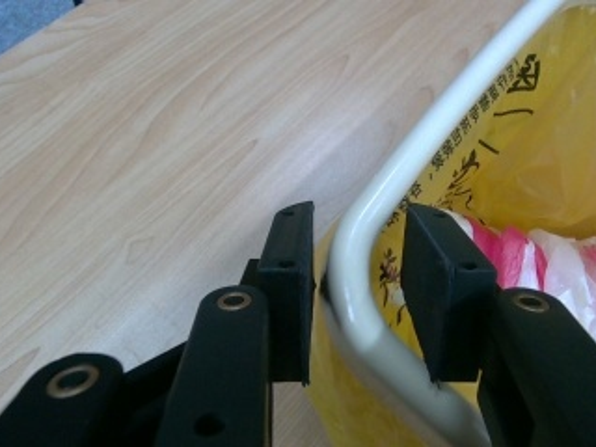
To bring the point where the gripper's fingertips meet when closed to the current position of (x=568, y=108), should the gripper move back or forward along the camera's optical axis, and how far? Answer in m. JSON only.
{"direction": "forward", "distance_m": 0.052}

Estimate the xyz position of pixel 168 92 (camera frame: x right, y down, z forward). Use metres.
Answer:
(-0.091, -0.093, 0.292)

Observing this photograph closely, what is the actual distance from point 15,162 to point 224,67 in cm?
15.2

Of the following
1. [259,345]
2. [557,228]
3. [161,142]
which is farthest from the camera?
[161,142]

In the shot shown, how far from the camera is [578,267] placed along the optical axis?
184mm

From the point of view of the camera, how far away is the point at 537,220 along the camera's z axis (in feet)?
0.680

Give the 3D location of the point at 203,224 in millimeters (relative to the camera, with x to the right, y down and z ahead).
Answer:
(-58, 1, 254)

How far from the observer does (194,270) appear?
0.243 meters

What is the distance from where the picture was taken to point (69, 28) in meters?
0.316

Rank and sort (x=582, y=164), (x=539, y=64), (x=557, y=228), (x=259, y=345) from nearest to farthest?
(x=259, y=345) → (x=539, y=64) → (x=582, y=164) → (x=557, y=228)

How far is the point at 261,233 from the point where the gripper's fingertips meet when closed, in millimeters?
143

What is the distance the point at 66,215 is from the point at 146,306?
0.081 m

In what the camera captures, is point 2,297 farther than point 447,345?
Yes

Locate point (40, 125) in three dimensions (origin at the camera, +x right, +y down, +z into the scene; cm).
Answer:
(-17.5, -6.7, 28.4)

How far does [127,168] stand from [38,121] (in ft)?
0.249

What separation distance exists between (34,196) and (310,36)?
221 mm

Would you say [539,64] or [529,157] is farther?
[529,157]

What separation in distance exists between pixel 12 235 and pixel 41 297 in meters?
0.046

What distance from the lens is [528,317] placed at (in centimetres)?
6.4

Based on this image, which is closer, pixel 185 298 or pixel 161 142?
pixel 185 298

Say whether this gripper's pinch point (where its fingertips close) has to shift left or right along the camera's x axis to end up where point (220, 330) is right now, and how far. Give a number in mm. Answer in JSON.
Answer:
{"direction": "left", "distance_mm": 29}

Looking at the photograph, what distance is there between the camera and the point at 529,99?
159 millimetres

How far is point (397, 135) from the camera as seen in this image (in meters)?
0.274

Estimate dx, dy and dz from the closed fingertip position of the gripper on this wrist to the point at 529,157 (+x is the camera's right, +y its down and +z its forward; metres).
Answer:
(0.093, -0.039, 0.071)

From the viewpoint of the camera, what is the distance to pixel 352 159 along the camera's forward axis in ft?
0.880

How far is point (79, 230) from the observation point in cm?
25.5

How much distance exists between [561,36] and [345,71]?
0.173m
